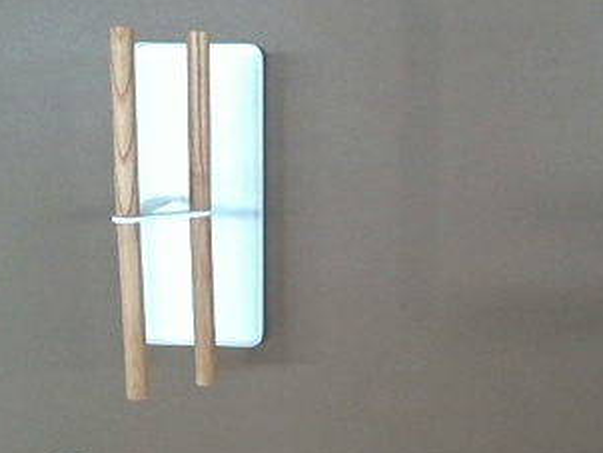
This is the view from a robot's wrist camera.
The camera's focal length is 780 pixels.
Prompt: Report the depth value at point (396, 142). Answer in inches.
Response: 23.8 inches

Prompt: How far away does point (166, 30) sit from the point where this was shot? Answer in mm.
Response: 614 millimetres

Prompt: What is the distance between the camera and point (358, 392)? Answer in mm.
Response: 635 millimetres

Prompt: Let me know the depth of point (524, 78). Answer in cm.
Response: 58.6 centimetres

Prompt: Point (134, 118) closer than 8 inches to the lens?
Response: no

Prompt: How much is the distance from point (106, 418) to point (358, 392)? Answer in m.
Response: 0.212 metres

